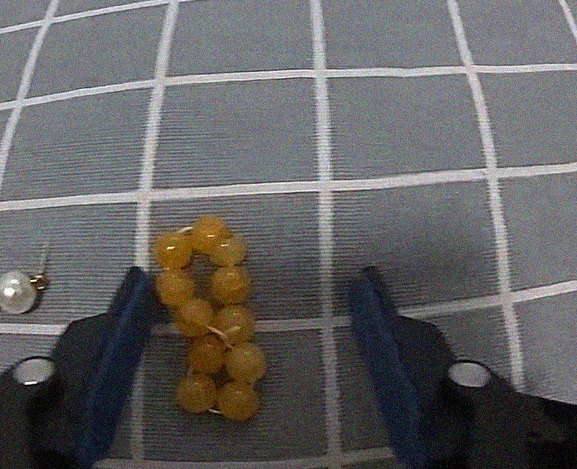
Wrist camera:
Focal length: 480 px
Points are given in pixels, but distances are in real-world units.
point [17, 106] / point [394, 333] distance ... 13.2 cm.
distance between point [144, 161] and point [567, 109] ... 13.3 cm.
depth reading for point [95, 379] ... 7.7 cm.
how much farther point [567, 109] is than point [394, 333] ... 4.3 cm.
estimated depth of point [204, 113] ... 13.5 cm.
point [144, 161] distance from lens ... 13.0 cm.
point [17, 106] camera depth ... 13.6 cm.
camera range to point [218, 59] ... 14.1 cm.
